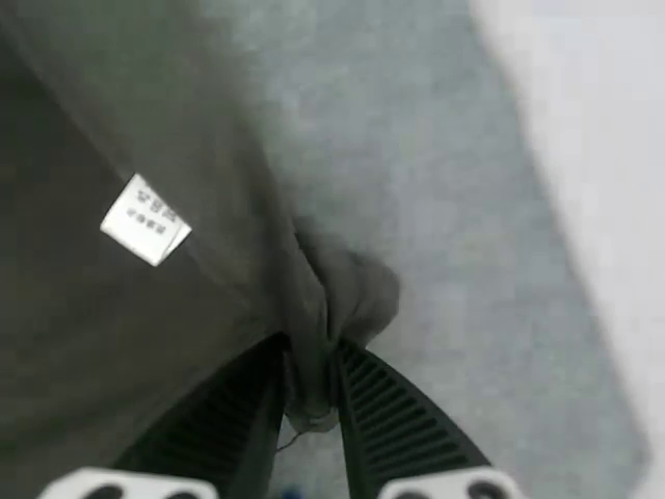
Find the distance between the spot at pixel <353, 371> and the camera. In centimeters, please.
10.8
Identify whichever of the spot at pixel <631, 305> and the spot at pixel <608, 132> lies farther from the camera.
spot at pixel <631, 305>
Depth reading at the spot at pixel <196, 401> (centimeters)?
9.5
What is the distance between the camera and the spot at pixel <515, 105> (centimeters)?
33.6
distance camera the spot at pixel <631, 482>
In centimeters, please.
50.9
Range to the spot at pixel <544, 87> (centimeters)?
34.2
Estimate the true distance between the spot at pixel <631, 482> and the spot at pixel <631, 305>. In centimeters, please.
22.1
